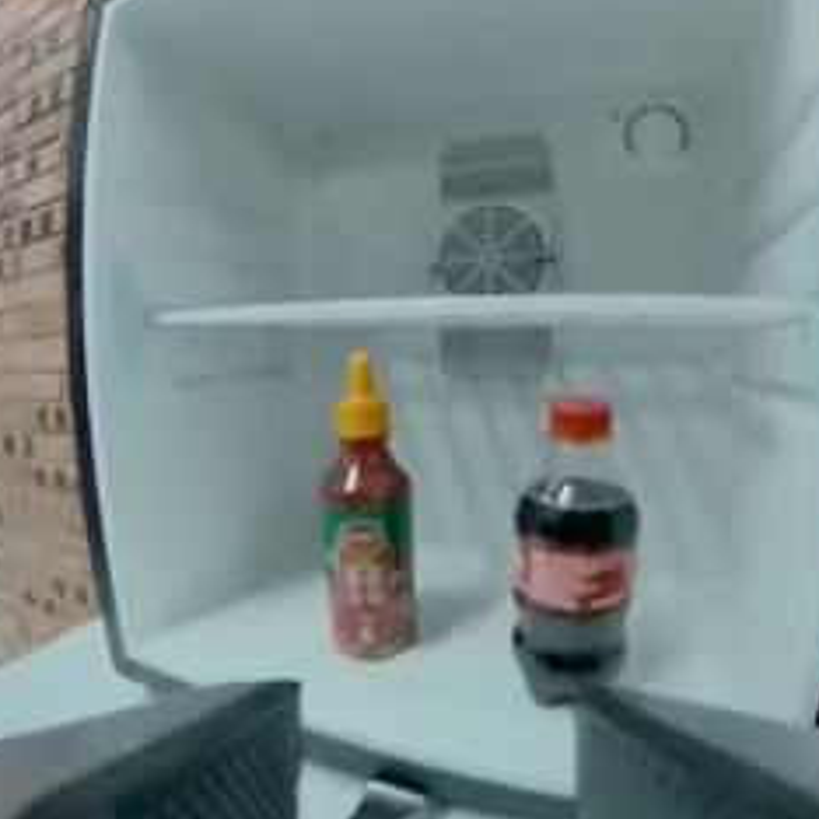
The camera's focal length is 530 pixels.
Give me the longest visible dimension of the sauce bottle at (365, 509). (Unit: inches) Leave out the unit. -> 7.0
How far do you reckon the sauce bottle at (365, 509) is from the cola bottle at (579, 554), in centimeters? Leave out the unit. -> 11.8
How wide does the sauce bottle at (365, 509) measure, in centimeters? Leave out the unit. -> 4.9
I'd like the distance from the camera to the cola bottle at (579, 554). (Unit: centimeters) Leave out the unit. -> 22.5
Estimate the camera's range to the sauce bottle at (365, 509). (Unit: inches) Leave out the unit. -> 11.2
